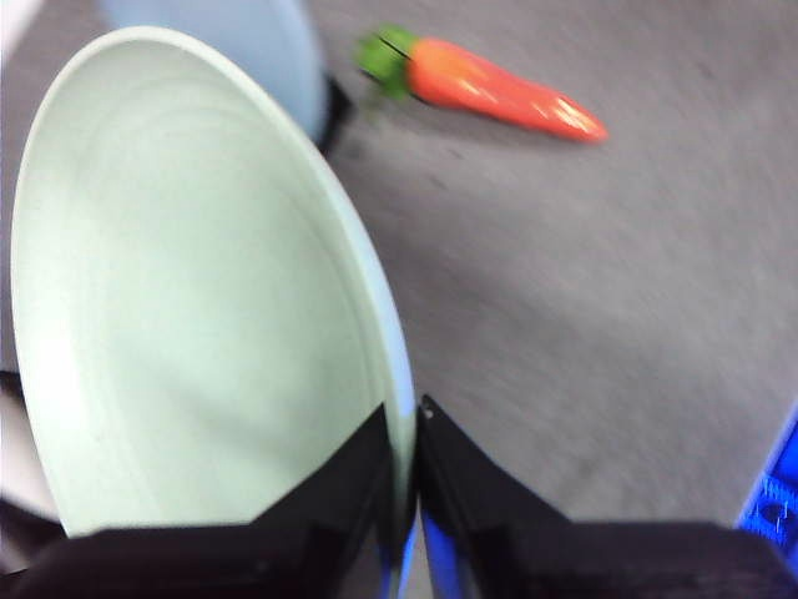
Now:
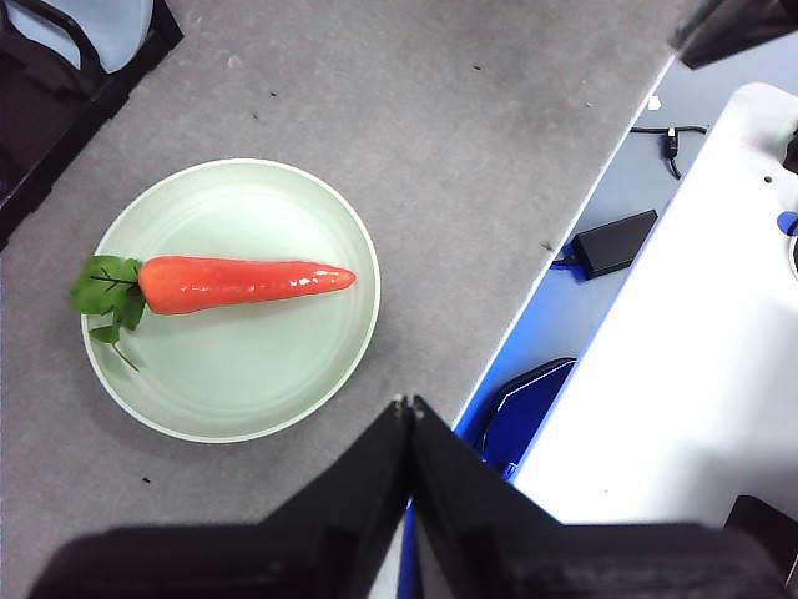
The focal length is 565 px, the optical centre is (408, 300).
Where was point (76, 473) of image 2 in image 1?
hidden
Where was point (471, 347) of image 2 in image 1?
[752, 441]
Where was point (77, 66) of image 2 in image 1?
hidden
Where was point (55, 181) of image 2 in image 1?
hidden
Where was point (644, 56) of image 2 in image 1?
out of view
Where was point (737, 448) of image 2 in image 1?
out of view
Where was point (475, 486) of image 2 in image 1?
on the gripper
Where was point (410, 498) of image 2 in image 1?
on the gripper
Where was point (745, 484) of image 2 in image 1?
out of view
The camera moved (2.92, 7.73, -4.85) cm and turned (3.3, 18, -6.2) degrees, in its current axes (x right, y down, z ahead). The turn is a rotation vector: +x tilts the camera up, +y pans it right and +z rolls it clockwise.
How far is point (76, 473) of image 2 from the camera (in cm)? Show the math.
In image 1: hidden, so can't triangulate
Estimated depth ≈ 37.5 cm
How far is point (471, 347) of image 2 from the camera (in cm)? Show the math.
In image 1: (752, 441)
Lens distortion: small
With the camera's turn undone = (752, 441) rotated by (-3.3, -18, 6.2) degrees = (529, 481)
Shift in y = 481 - 347 = 134 px
Pixels from centre = 481 - 300 = 181 px
Depth = (focal length * move down - pixels from centre * move ahead) / shift = (565 * 7.73 - 181 * (-4.85)) / 134 = (4367.45 - (-877.85)) / 134 = 5245.3 / 134 = 39.1 cm
